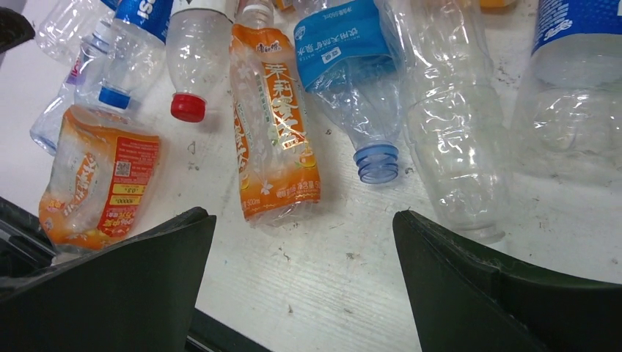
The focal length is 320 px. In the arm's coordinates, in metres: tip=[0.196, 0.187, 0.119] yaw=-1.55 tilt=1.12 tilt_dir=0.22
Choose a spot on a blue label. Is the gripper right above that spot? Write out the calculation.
Blue label: pixel (568, 17)
Spot straight below the gripper: (362, 226)
Offset right in the picture ≈ 0.137 m
Offset up in the picture ≈ 0.112 m
Picture right, in the arm's axes = (cos(yaw), sin(yaw)) = (cos(-1.55), sin(-1.55)) = (0.021, -1.000)
Picture up, in the arm's axes = (-sin(yaw), cos(yaw)) = (1.000, 0.021)
Move = offset right × picture right + offset up × picture up = 0.137 × (0.021, -1.000) + 0.112 × (1.000, 0.021) = (0.115, -0.135) m
Target = tip + move = (0.196, 0.187) + (0.115, -0.135) = (0.311, 0.052) m
Distance to move = √(0.115² + (-0.135)²) = 0.177 m
Lined up (within 0.02 m)? 0.177 ≥ 0.02, so no
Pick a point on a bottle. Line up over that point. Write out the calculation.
Bottle: pixel (202, 18)
Spot straight below the gripper: (362, 226)
Offset right in the picture ≈ -0.138 m
Offset up in the picture ≈ 0.201 m
Picture right, in the arm's axes = (cos(yaw), sin(yaw)) = (cos(-1.55), sin(-1.55)) = (0.021, -1.000)
Picture up, in the arm's axes = (-sin(yaw), cos(yaw)) = (1.000, 0.021)
Move = offset right × picture right + offset up × picture up = -0.138 × (0.021, -1.000) + 0.201 × (1.000, 0.021) = (0.198, 0.142) m
Target = tip + move = (0.196, 0.187) + (0.198, 0.142) = (0.394, 0.329) m
Distance to move = √(0.198² + 0.142²) = 0.244 m
Lined up before the move (within 0.02 m)? 0.244 ≥ 0.02, so no
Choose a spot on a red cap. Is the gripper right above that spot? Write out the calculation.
Red cap: pixel (188, 104)
Spot straight below the gripper: (362, 226)
Offset right in the picture ≈ -0.153 m
Offset up in the picture ≈ 0.116 m
Picture right, in the arm's axes = (cos(yaw), sin(yaw)) = (cos(-1.55), sin(-1.55)) = (0.021, -1.000)
Picture up, in the arm's axes = (-sin(yaw), cos(yaw)) = (1.000, 0.021)
Move = offset right × picture right + offset up × picture up = -0.153 × (0.021, -1.000) + 0.116 × (1.000, 0.021) = (0.113, 0.155) m
Target = tip + move = (0.196, 0.187) + (0.113, 0.155) = (0.309, 0.342) m
Distance to move = √(0.113² + 0.155²) = 0.192 m
Lined up (within 0.02 m)? 0.192 ≥ 0.02, so no
